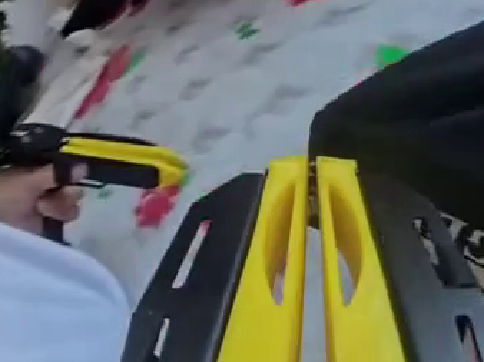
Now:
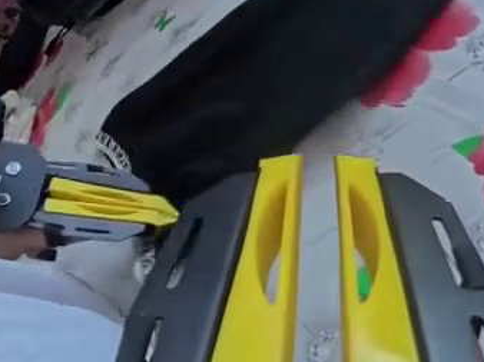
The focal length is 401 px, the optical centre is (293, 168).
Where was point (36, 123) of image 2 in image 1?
[103, 74]
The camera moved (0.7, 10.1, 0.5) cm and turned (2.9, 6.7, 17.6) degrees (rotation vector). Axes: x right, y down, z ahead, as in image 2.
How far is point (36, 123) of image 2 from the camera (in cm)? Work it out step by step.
Match in image 1: (103, 74)
Lens distortion: too large to triangulate
Depth by eye: about 88.1 cm
